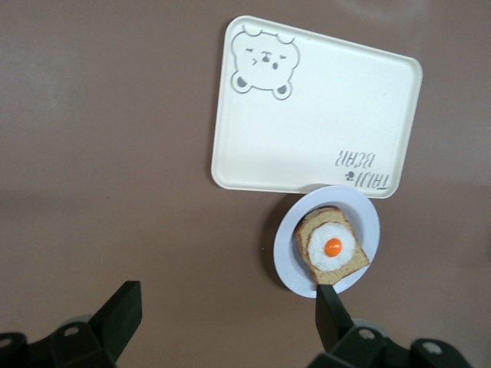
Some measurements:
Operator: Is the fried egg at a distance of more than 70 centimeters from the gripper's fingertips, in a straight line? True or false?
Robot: false
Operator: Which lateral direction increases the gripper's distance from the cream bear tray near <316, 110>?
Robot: left
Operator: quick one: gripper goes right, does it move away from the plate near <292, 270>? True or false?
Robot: false
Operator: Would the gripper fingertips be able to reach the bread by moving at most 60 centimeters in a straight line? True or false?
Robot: true
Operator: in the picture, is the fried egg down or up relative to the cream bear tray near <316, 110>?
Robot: down
